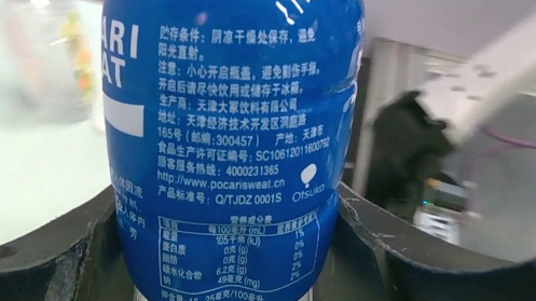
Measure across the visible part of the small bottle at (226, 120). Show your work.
Physical span ≈ 5.5 cm
Edges: (106, 120), (352, 120)
Span in the image = 352 − 106 = 246 px
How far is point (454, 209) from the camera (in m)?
0.544
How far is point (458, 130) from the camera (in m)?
0.437
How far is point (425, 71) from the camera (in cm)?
71.4
